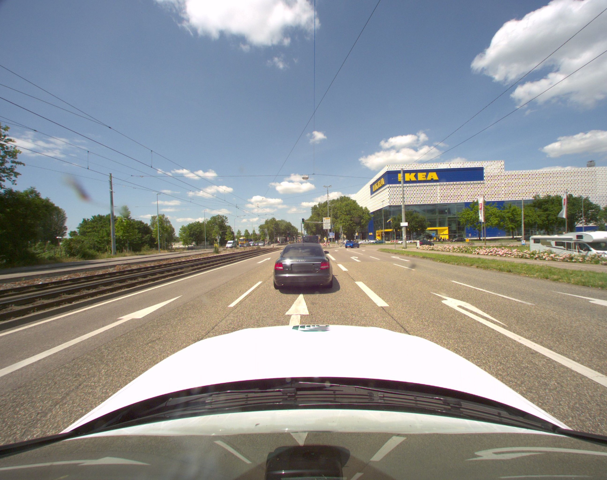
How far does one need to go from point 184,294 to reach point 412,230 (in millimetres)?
81773

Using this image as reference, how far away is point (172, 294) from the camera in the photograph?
6633mm

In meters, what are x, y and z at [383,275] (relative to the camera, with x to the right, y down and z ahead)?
(3.16, 1.49, 9.42)

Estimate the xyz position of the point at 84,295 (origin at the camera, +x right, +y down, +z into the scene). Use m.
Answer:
(-6.89, 1.72, 7.01)

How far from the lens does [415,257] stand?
18.8 meters

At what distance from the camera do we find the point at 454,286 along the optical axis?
281 inches

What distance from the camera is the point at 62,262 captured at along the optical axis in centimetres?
2473

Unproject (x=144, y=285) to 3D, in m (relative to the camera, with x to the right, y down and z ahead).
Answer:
(-6.45, 1.81, 9.00)

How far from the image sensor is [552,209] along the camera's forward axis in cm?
7534

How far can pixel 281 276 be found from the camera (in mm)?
6309

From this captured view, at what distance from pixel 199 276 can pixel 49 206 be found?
26386mm

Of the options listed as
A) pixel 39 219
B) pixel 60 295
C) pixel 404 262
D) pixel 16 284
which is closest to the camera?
pixel 60 295

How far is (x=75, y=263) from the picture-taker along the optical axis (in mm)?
23965

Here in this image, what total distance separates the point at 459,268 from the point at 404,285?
20.2ft

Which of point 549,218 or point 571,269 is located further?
point 549,218

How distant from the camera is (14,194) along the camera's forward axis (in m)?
21.0

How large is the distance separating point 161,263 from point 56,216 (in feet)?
57.9

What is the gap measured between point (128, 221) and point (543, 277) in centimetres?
4838

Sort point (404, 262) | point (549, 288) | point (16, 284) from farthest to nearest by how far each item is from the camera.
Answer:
point (404, 262) > point (16, 284) > point (549, 288)

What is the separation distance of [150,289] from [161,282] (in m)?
0.99

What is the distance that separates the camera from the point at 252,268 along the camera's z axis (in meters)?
12.6

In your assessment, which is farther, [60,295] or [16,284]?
[16,284]

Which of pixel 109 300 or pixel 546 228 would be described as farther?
pixel 546 228
